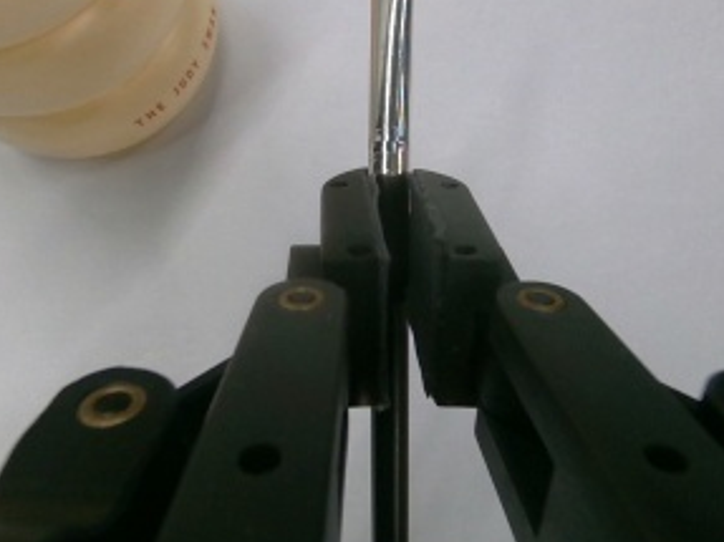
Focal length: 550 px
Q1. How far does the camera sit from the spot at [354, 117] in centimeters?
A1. Around 21.0 cm.

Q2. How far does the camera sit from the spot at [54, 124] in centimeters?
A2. Around 17.6 cm.

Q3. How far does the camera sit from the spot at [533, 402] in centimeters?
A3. Around 6.8 cm.

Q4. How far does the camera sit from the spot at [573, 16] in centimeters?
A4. Around 21.7 cm.

